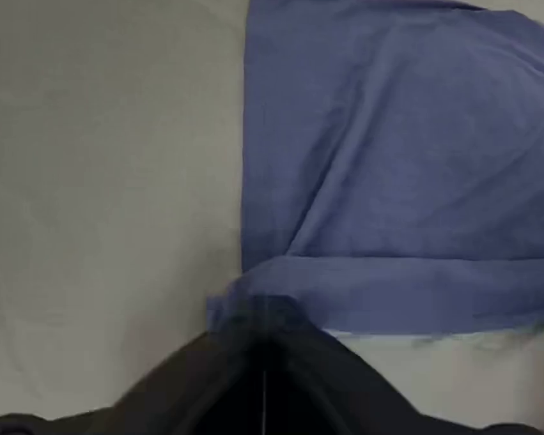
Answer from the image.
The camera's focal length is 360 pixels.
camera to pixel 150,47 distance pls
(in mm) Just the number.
336
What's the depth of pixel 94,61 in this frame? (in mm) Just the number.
322
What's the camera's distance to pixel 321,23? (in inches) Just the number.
14.4
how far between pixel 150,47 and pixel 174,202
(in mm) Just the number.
200
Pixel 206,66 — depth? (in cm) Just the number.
32.2
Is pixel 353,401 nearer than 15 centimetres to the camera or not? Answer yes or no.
yes
